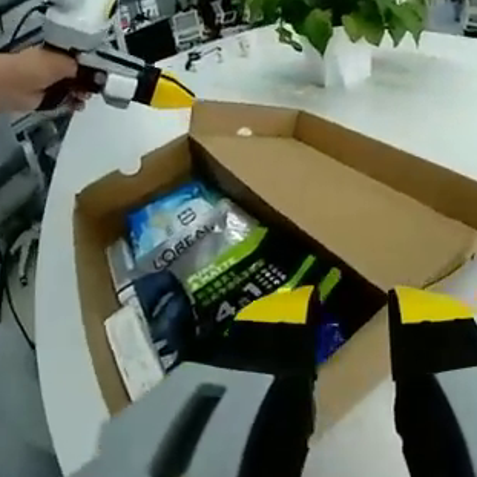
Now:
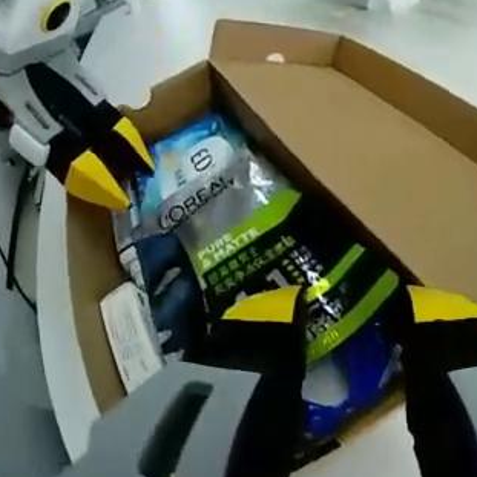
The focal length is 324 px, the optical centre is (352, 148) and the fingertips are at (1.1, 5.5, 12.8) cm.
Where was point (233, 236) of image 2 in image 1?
[216, 265]
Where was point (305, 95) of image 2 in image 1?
[272, 160]
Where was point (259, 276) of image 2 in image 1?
[238, 289]
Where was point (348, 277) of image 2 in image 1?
[304, 279]
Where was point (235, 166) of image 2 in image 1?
[215, 217]
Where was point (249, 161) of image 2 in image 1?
[226, 212]
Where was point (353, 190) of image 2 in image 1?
[313, 223]
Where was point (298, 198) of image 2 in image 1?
[266, 232]
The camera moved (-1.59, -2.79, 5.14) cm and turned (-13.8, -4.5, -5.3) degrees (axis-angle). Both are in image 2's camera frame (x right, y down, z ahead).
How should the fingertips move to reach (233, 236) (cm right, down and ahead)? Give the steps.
In image 1: (216, 265)
Lens distortion: too large to triangulate
Depth by eye ≈ 17.0 cm
Right of the camera ≈ -6.7 cm
Down from the camera ≈ 5.0 cm
From the fingertips = (right, down, depth) - fingertips = (-6.7, 5.0, 17.0) - (1.1, 5.5, 12.8) = (-7.8, -0.5, 4.2) cm
Is that point where the fingertips would close? no
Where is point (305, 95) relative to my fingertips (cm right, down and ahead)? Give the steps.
In image 1: (272, 160)
Lens distortion: small
Without the rotation = (272, 160) rotated by (13.8, 4.5, 5.3) degrees = (300, 75)
Disparity in y = 75 - 95 = -20 px
Pixels from centre = 75 - 148 = -73 px
Depth = (focal length × move down - pixels from centre × move ahead) / disparity = (324 × (-2.79) - (-73) × 5.14) / (-20) = (-903.96 - (-375.22)) / (-20) = -528.74 / (-20) = 26.4 cm
Right of the camera = (x - centre x) × depth / focal length = (305 - 352) × 26.4 / 324 = -3.8 cm
Down from the camera = (y - centre y) × depth / focal length = (95 - 148) × 26.4 / 324 = -4.3 cm
From the fingertips = (right, down, depth) - fingertips = (-3.8, -4.3, 26.4) - (1.1, 5.5, 12.8) = (-4.9, -9.8, 13.6) cm
Is that point where the fingertips would close? no
